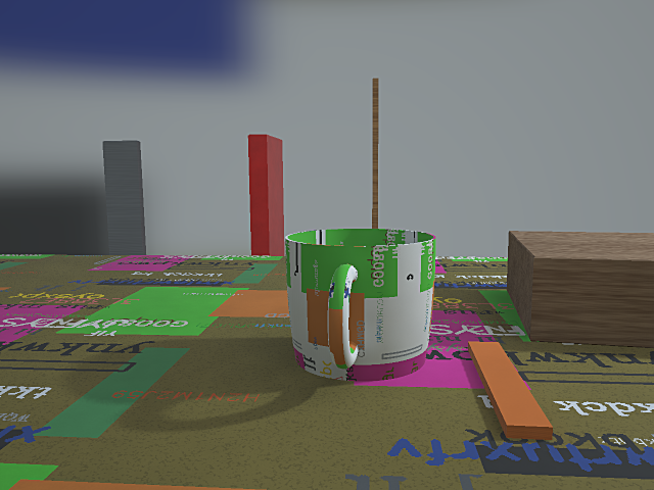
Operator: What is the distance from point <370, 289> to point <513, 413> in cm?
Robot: 9.0 centimetres
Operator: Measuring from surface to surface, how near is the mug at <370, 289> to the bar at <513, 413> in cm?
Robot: 2.7 centimetres
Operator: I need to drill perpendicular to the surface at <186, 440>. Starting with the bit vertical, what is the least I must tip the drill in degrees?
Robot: 0°
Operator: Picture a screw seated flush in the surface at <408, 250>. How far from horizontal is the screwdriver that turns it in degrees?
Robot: 0°
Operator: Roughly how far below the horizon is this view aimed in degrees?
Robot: 8°
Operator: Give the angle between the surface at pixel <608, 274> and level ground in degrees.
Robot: 90°
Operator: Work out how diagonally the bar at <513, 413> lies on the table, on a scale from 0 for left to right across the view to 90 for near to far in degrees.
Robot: 83°
